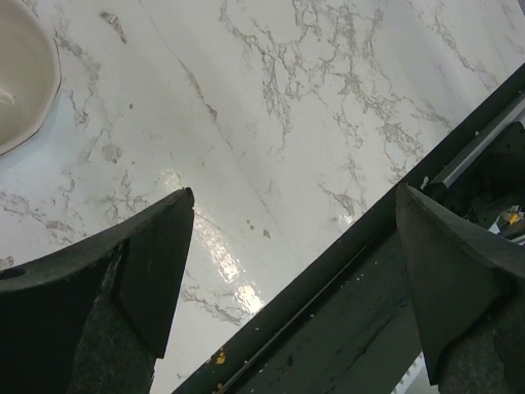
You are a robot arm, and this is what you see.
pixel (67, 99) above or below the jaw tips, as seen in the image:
above
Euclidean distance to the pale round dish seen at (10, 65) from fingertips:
209 mm
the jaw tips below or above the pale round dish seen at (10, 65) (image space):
below
